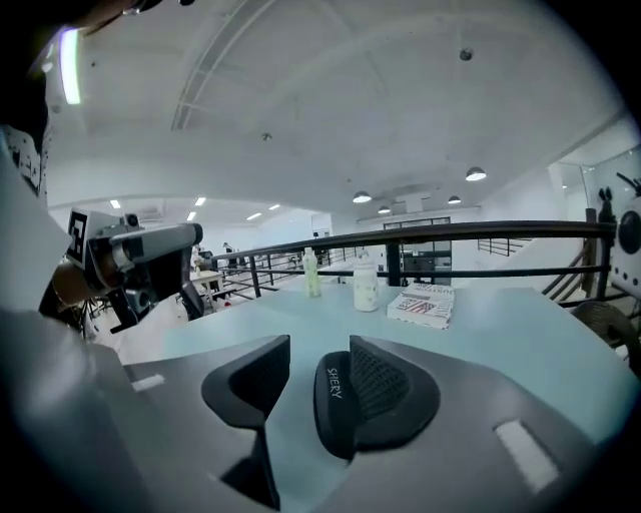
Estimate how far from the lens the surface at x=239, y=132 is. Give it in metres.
2.44 metres

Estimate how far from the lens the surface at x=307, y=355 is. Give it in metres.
0.30 metres

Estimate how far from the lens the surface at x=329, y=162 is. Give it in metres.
4.05 metres

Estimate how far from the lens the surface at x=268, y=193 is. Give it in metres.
3.65 metres

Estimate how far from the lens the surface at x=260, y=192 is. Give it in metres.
3.48 metres

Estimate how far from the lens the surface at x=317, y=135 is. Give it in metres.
2.97 metres

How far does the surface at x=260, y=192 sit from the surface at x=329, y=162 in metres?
2.20 metres

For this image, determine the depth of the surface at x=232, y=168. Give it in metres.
2.77 metres

